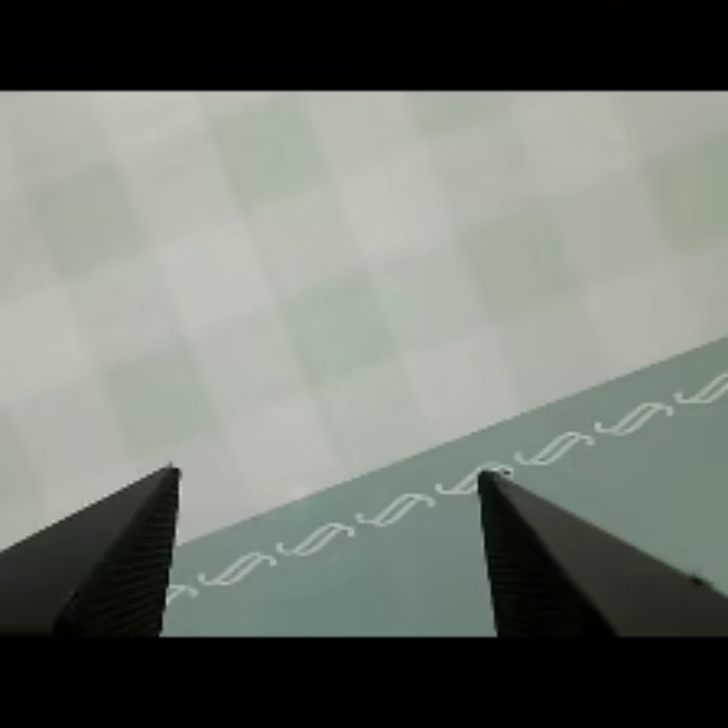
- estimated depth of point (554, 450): 32 cm
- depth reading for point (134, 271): 31 cm
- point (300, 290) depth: 31 cm
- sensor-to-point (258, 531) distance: 32 cm
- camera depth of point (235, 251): 31 cm
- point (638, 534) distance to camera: 32 cm
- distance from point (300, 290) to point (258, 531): 10 cm
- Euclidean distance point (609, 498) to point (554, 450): 3 cm
